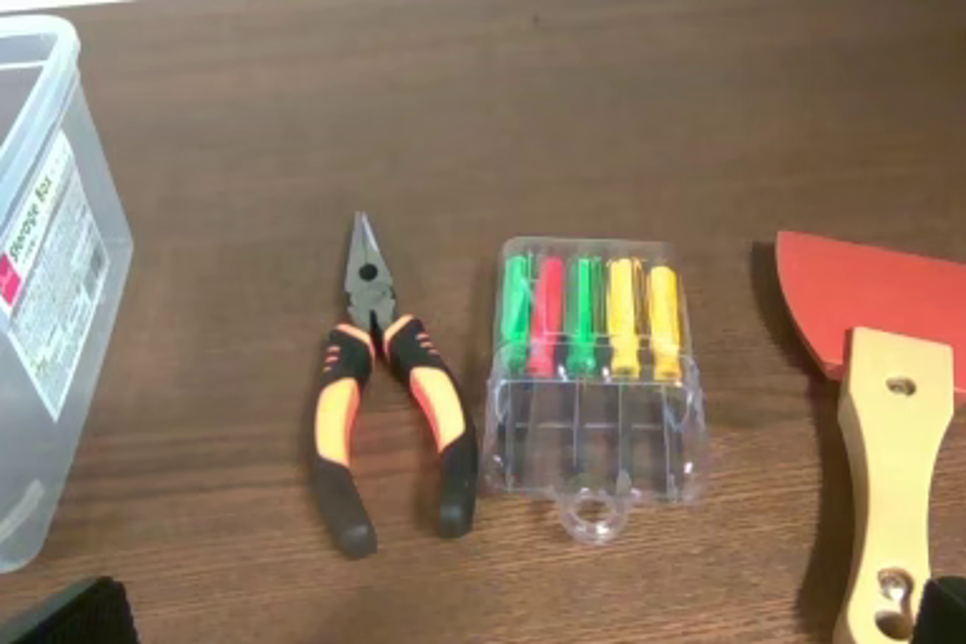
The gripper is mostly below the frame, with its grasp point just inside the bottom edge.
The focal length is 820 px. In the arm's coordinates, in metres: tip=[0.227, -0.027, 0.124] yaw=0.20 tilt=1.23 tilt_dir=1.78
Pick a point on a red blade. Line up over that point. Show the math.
Red blade: pixel (854, 285)
Going straight down, the gripper lands: below the picture
Gap right in the picture: about 0.130 m
Gap up in the picture: about 0.196 m
Picture right, in the arm's axes = (cos(yaw), sin(yaw)) = (cos(0.20), sin(0.20)) = (0.980, 0.199)
Picture up, in the arm's axes = (-sin(yaw), cos(yaw)) = (-0.199, 0.980)
Move = gap right * picture right + gap up * picture up = 0.130 * (0.980, 0.199) + 0.196 * (-0.199, 0.980) = (0.088, 0.218) m
Goal = tip + move = (0.227, -0.027) + (0.088, 0.218) = (0.315, 0.191) m
Distance to move = sqrt(0.088^2 + 0.218^2) = 0.235 m
Lined up before moving (within 0.02 m)? 0.235 >= 0.02, so no
